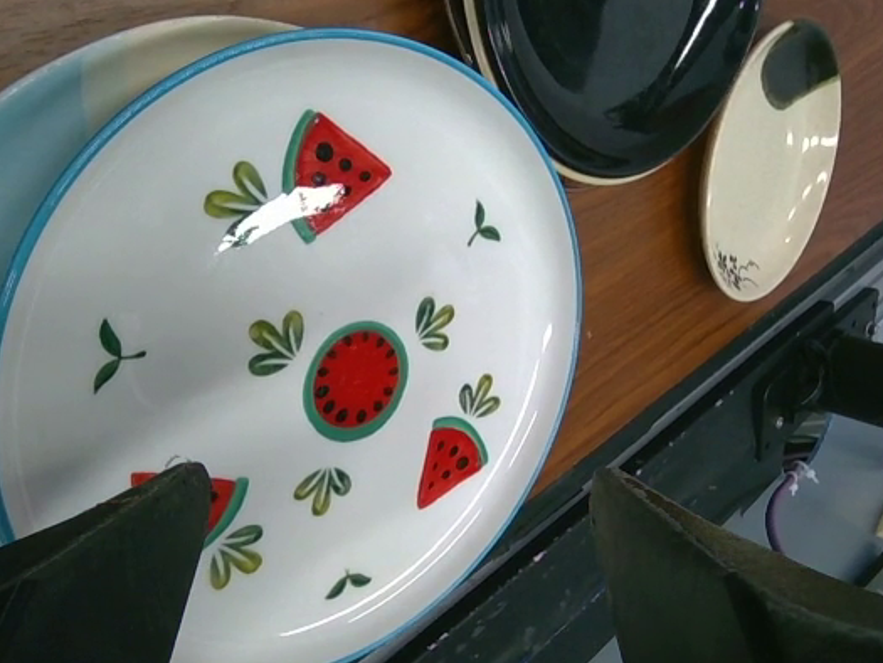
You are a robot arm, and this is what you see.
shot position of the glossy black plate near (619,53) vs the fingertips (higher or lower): higher
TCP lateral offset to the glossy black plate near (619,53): 8 cm right
